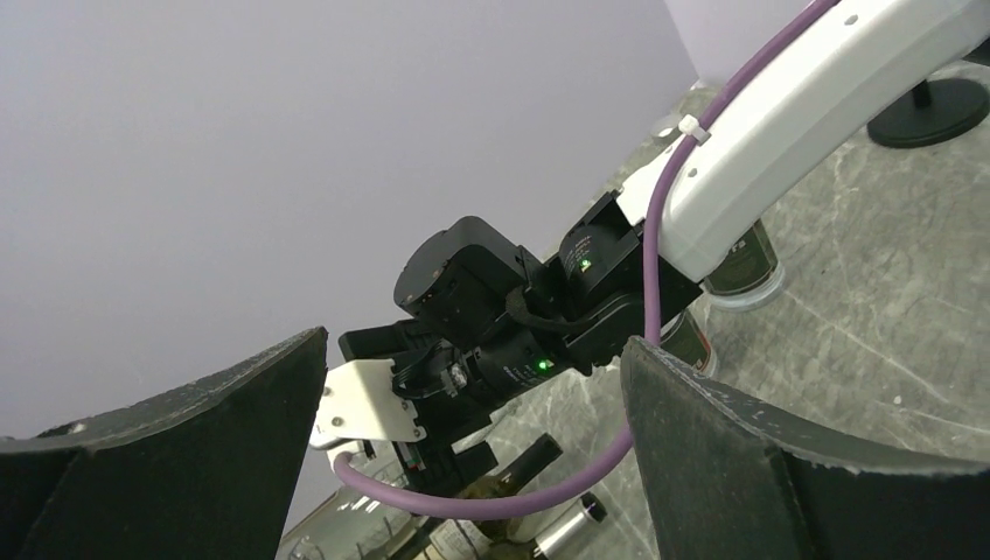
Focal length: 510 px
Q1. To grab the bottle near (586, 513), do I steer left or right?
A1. right

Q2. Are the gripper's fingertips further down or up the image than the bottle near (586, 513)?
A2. up

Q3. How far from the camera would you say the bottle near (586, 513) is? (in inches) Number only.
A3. 18.2

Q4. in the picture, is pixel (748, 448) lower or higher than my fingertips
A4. lower

